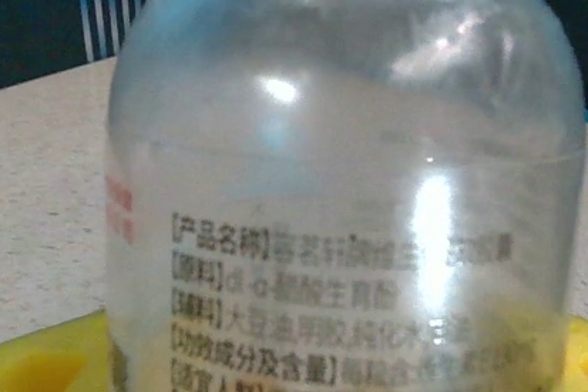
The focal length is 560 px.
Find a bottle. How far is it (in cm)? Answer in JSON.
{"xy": [345, 143], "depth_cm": 4.7}
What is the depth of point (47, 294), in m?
0.31
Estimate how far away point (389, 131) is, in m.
0.05
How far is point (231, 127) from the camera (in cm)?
4.9
